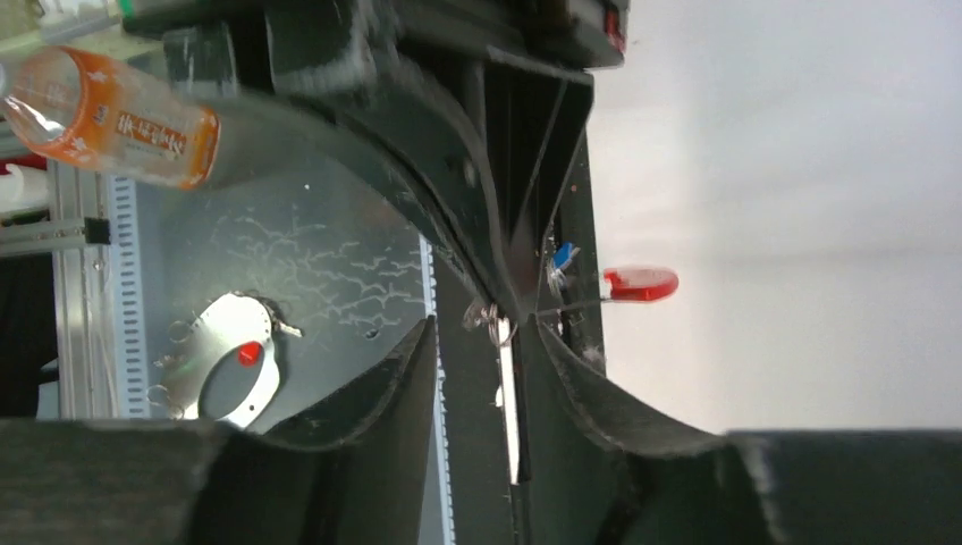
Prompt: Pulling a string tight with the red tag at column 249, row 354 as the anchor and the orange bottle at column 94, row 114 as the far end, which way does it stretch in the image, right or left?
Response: Left.

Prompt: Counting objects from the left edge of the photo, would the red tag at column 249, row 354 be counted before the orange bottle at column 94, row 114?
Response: No.

